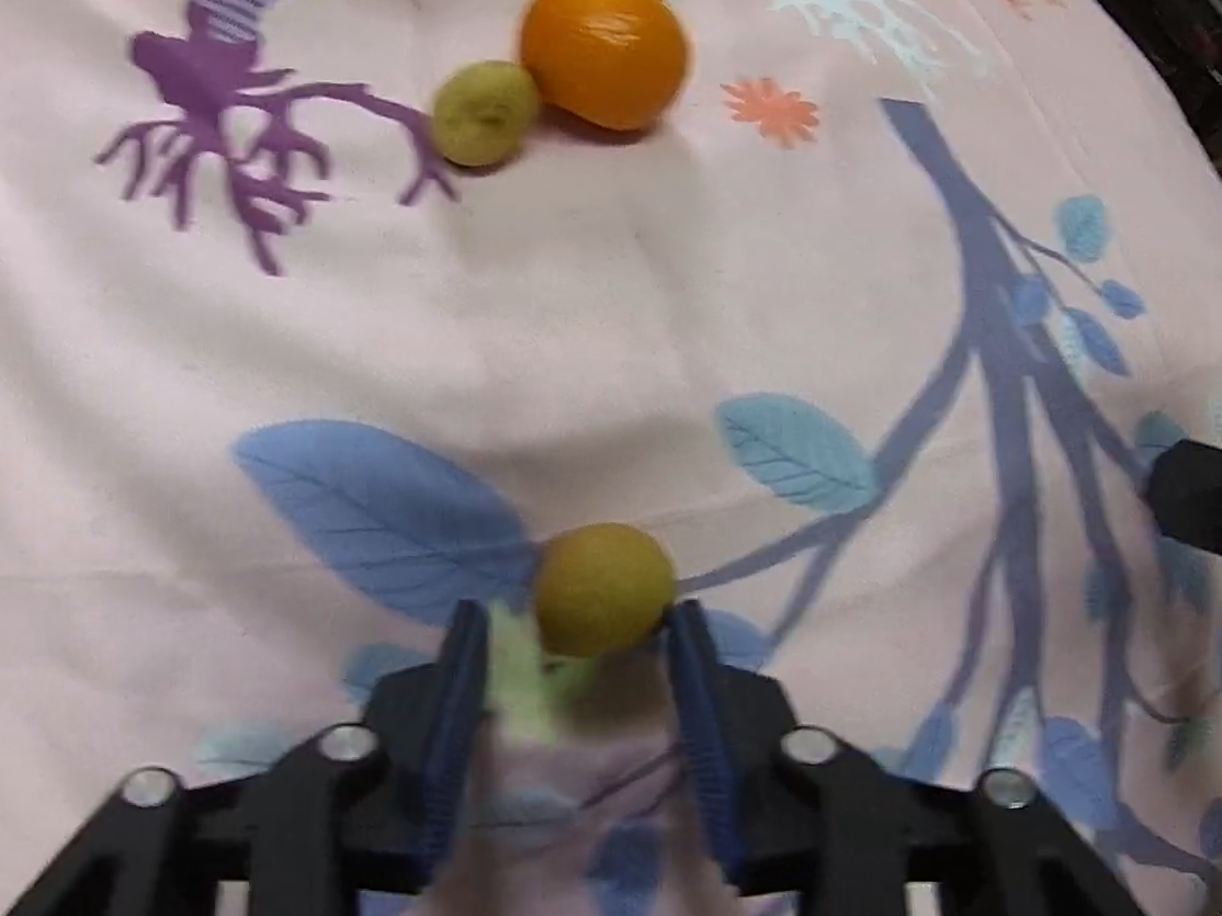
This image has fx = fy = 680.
The breadth of the small tan round fruit @ (608,584) is about 1.1 inches.
The nearer to the camera, of the orange @ (602,44) and the small tan round fruit @ (608,584), is the small tan round fruit.
